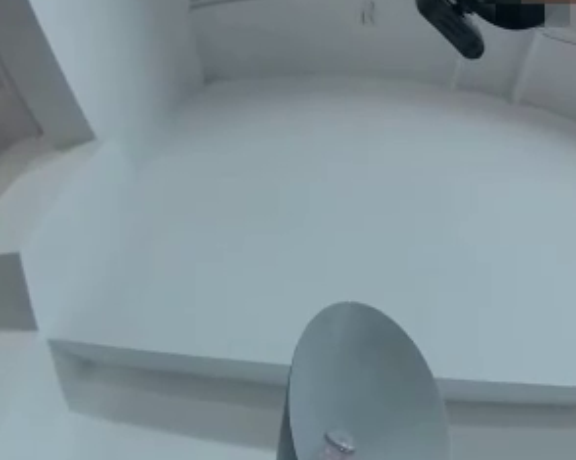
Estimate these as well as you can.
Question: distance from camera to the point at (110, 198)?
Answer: Estimated at 908 mm.

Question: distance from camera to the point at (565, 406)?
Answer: Estimated at 501 mm.

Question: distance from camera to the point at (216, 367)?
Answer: Estimated at 573 mm.

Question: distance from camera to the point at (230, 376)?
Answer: Estimated at 615 mm.

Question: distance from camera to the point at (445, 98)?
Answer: Estimated at 1416 mm.

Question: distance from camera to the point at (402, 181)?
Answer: Estimated at 900 mm.

